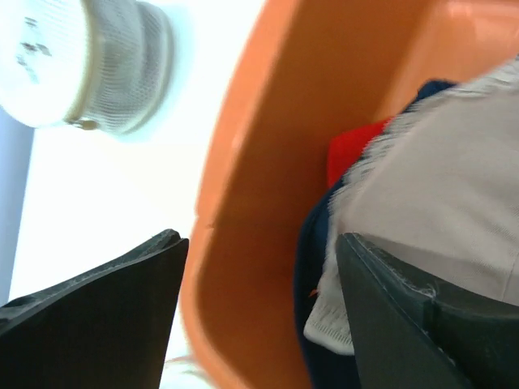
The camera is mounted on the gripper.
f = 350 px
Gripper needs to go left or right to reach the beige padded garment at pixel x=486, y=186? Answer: right
